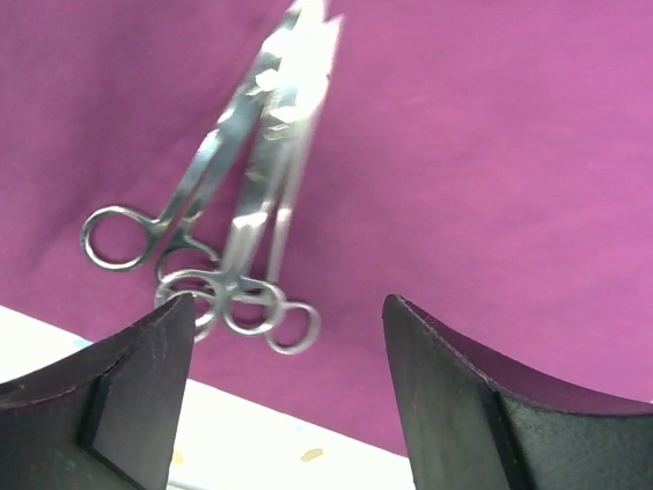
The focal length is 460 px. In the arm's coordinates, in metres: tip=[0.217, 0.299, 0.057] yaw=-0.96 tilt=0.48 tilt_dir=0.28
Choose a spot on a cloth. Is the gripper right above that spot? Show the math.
Cloth: at (477, 187)
Where the gripper would land: (272, 252)
Error right in the image: about 0.088 m
Error up in the image: about 0.024 m
Image right, in the arm's axes = (cos(yaw), sin(yaw)) = (cos(-0.96), sin(-0.96)) = (0.574, -0.819)
Image up, in the arm's axes = (-sin(yaw), cos(yaw)) = (0.819, 0.574)
Move = error right * image right + error up * image up = 0.088 * (0.574, -0.819) + 0.024 * (0.819, 0.574) = (0.070, -0.058) m
Goal = tip + move = (0.217, 0.299) + (0.070, -0.058) = (0.287, 0.241) m
Length of the move = sqrt(0.070^2 + (-0.058)^2) = 0.091 m
Lined up (within 0.02 m)? 0.091 >= 0.02, so no
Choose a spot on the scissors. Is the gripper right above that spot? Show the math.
Scissors: at (220, 148)
Where the gripper would land: (272, 252)
Error right in the image: about -0.018 m
Error up in the image: about 0.043 m
Image right, in the arm's axes = (cos(yaw), sin(yaw)) = (cos(-0.96), sin(-0.96)) = (0.574, -0.819)
Image up, in the arm's axes = (-sin(yaw), cos(yaw)) = (0.819, 0.574)
Move = error right * image right + error up * image up = -0.018 * (0.574, -0.819) + 0.043 * (0.819, 0.574) = (0.025, 0.039) m
Goal = tip + move = (0.217, 0.299) + (0.025, 0.039) = (0.242, 0.338) m
Length of the move = sqrt(0.025^2 + 0.039^2) = 0.046 m
Lined up (within 0.02 m)? 0.046 >= 0.02, so no
